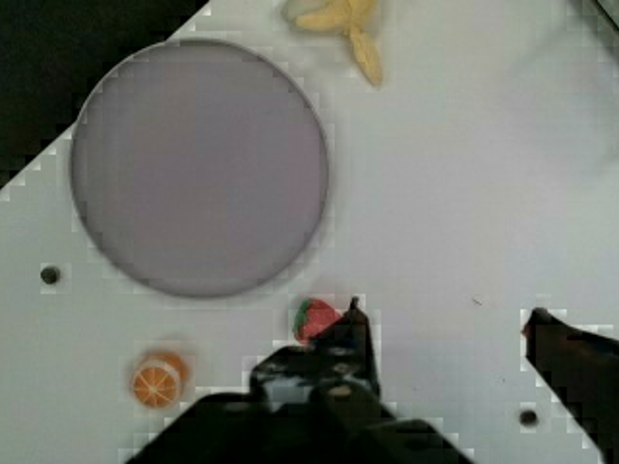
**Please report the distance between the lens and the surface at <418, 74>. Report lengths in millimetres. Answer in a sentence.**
The depth of the surface at <418, 74> is 579 mm.

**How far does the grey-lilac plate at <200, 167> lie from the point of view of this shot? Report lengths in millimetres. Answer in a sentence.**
Relative to the camera, the grey-lilac plate at <200, 167> sits at a depth of 569 mm.

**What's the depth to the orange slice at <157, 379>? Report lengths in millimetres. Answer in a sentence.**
From the viewpoint of this photo, the orange slice at <157, 379> is 574 mm away.

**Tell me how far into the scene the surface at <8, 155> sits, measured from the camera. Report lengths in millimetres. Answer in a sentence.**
As far as I can tell, the surface at <8, 155> is 1357 mm from the camera.

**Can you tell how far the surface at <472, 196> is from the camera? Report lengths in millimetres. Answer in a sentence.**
The surface at <472, 196> has a depth from the camera of 581 mm.

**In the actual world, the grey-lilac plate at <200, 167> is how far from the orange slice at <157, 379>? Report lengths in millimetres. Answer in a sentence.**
The orange slice at <157, 379> lies at a distance from the grey-lilac plate at <200, 167> of about 205 mm.

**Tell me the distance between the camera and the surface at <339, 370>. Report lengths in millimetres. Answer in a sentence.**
In camera coordinates, the surface at <339, 370> has a depth of 122 mm.

